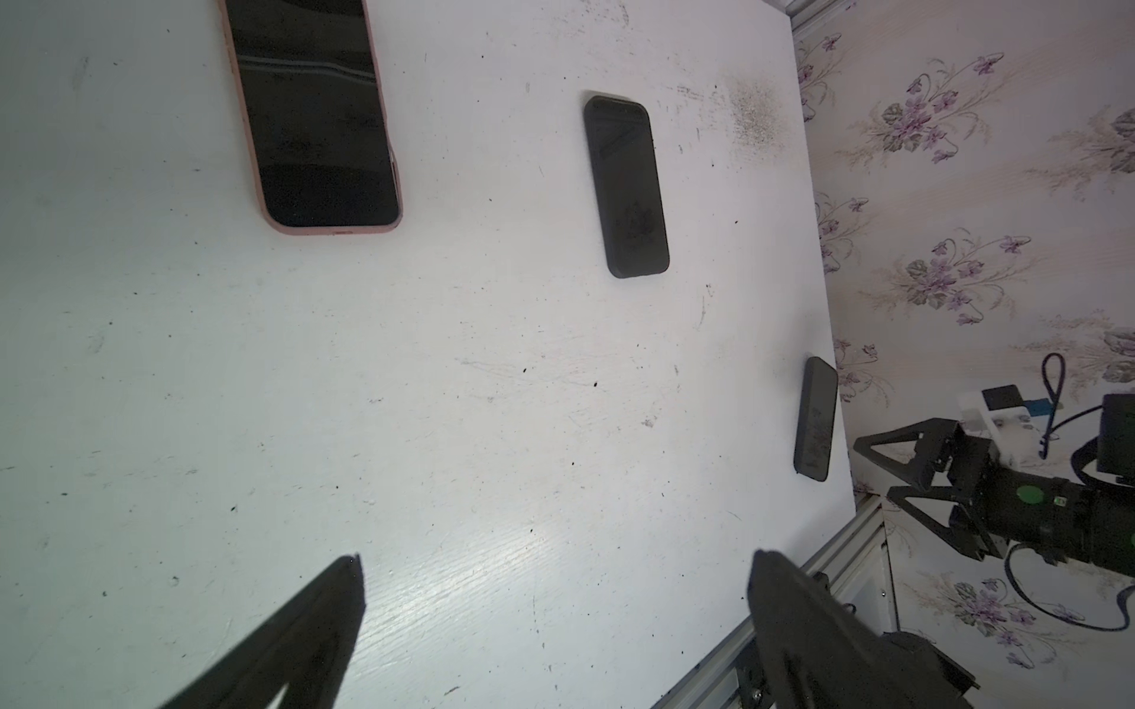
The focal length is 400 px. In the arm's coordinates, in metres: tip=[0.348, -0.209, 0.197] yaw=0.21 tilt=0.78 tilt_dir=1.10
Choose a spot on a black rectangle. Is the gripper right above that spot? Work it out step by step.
Black rectangle: pixel (616, 122)
Where the gripper would land: (396, 467)
Error right in the image ≈ 0.175 m
Error up in the image ≈ 0.275 m
Image right, in the arm's axes = (cos(yaw), sin(yaw)) = (cos(0.21), sin(0.21)) = (0.978, 0.208)
Image up, in the arm's axes = (-sin(yaw), cos(yaw)) = (-0.208, 0.978)
Move = error right · image right + error up · image up = 0.175 · (0.978, 0.208) + 0.275 · (-0.208, 0.978) = (0.114, 0.305) m
Target = tip + move = (0.348, -0.209) + (0.114, 0.305) = (0.462, 0.096) m
Distance to move = √(0.114² + 0.305²) = 0.326 m
Lined up (within 0.02 m)? 0.326 ≥ 0.02, so no
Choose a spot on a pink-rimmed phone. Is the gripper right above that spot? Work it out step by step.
Pink-rimmed phone: pixel (301, 48)
Where the gripper would land: (396, 467)
Error right in the image ≈ -0.063 m
Error up in the image ≈ 0.227 m
Image right, in the arm's axes = (cos(yaw), sin(yaw)) = (cos(0.21), sin(0.21)) = (0.978, 0.208)
Image up, in the arm's axes = (-sin(yaw), cos(yaw)) = (-0.208, 0.978)
Move = error right · image right + error up · image up = -0.063 · (0.978, 0.208) + 0.227 · (-0.208, 0.978) = (-0.109, 0.209) m
Target = tip + move = (0.348, -0.209) + (-0.109, 0.209) = (0.239, 0.000) m
Distance to move = √((-0.109)² + 0.209²) = 0.236 m
Lined up (within 0.02 m)? 0.236 ≥ 0.02, so no
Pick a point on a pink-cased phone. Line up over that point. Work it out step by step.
Pink-cased phone: pixel (230, 45)
Where the gripper would land: (396, 467)
Error right in the image ≈ -0.094 m
Error up in the image ≈ 0.214 m
Image right, in the arm's axes = (cos(yaw), sin(yaw)) = (cos(0.21), sin(0.21)) = (0.978, 0.208)
Image up, in the arm's axes = (-sin(yaw), cos(yaw)) = (-0.208, 0.978)
Move = error right · image right + error up · image up = -0.094 · (0.978, 0.208) + 0.214 · (-0.208, 0.978) = (-0.136, 0.190) m
Target = tip + move = (0.348, -0.209) + (-0.136, 0.190) = (0.212, -0.019) m
Distance to move = √((-0.136)² + 0.190²) = 0.234 m
Lined up to begin with (within 0.02 m)? 0.234 ≥ 0.02, so no
